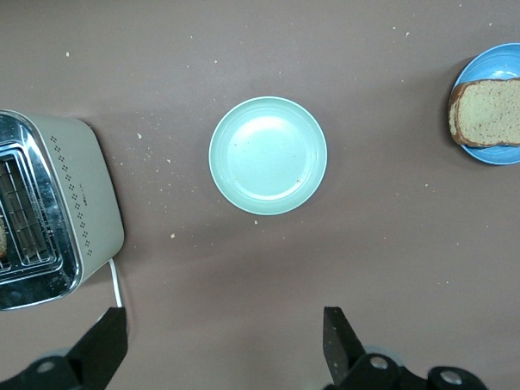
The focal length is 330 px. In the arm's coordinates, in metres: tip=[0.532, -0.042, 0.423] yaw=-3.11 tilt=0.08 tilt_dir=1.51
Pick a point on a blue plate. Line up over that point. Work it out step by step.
Blue plate: at (268, 145)
Where the gripper would land: (243, 182)
Gap right in the picture ≈ 0.044 m
Gap up in the picture ≈ 0.063 m
Picture right, in the arm's axes = (cos(yaw), sin(yaw)) = (cos(-3.11), sin(-3.11)) = (-1.000, -0.032)
Picture up, in the arm's axes = (-sin(yaw), cos(yaw)) = (0.032, -1.000)
Move = gap right * picture right + gap up * picture up = 0.044 * (-1.000, -0.032) + 0.063 * (0.032, -1.000) = (-0.042, -0.064) m
Goal = tip + move = (0.532, -0.042) + (-0.042, -0.064) = (0.490, -0.106) m
Length of the move = sqrt((-0.042)^2 + (-0.064)^2) = 0.077 m
Lined up before the move (within 0.02 m)? 0.077 >= 0.02, so no
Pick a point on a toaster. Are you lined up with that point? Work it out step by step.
Toaster: at (40, 166)
Where the gripper would land: (243, 182)
Gap right in the picture ≈ -0.241 m
Gap up in the picture ≈ 0.051 m
Picture right, in the arm's axes = (cos(yaw), sin(yaw)) = (cos(-3.11), sin(-3.11)) = (-1.000, -0.032)
Picture up, in the arm's axes = (-sin(yaw), cos(yaw)) = (0.032, -1.000)
Move = gap right * picture right + gap up * picture up = -0.241 * (-1.000, -0.032) + 0.051 * (0.032, -1.000) = (0.243, -0.043) m
Goal = tip + move = (0.532, -0.042) + (0.243, -0.043) = (0.775, -0.085) m
Length of the move = sqrt(0.243^2 + (-0.043)^2) = 0.247 m
Lined up (within 0.02 m)? 0.247 >= 0.02, so no
